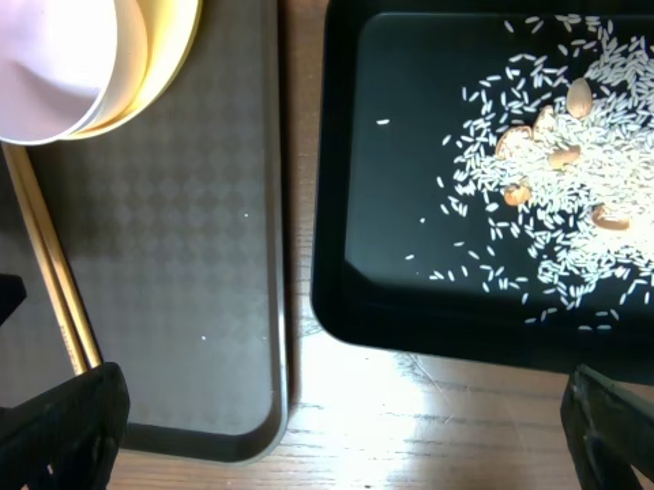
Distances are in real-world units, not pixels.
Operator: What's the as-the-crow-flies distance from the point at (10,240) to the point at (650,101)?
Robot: The 3D distance between the point at (10,240) and the point at (650,101) comes to 40.5 centimeters.
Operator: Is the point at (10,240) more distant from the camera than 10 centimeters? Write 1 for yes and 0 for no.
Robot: 1
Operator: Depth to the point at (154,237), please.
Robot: The depth at the point at (154,237) is 29.2 centimeters.
